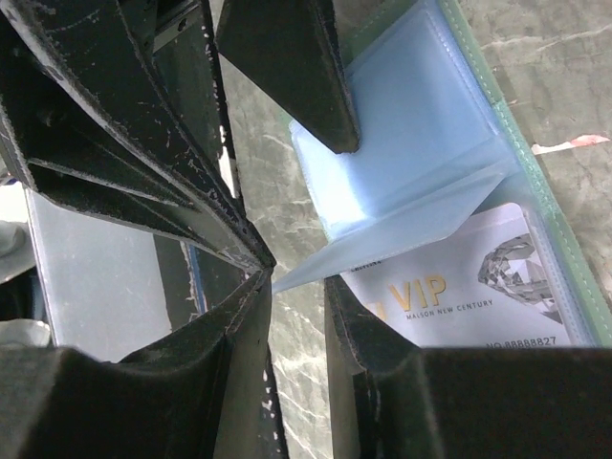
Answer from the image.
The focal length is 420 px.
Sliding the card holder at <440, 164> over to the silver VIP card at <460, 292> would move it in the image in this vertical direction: down.
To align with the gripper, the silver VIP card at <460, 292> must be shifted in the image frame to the left.
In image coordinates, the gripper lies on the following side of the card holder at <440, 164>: left.
